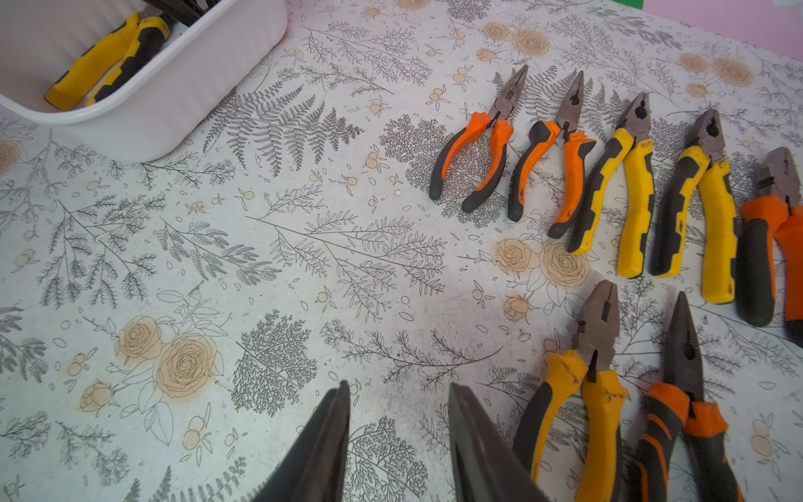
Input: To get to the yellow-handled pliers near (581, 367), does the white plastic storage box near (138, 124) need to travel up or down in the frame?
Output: Down.
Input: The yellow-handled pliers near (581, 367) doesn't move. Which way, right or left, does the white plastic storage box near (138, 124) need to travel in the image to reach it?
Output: Right.
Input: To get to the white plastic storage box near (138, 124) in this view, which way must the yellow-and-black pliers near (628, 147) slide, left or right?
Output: Left.
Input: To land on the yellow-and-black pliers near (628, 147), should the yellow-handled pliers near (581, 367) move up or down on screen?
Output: Up.
